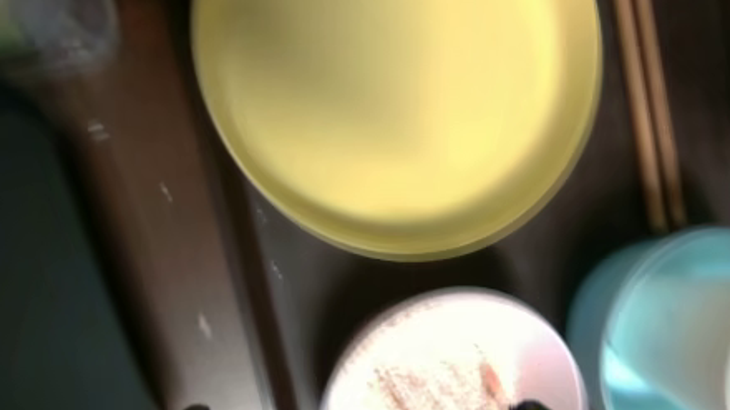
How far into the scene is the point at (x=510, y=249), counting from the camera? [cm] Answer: 27.3
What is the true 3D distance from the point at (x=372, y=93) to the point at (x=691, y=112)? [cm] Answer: 17.9
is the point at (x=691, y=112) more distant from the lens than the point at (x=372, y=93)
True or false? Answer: true
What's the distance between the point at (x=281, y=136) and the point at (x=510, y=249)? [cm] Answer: 12.7
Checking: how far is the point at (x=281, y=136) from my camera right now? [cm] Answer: 24.2
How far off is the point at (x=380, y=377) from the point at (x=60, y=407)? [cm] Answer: 14.0
